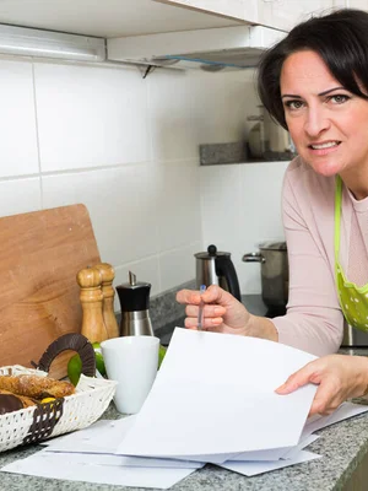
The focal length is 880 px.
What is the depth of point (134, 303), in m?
1.79
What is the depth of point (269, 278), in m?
2.32
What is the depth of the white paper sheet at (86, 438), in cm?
130.8
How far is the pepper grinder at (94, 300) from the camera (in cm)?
171.3
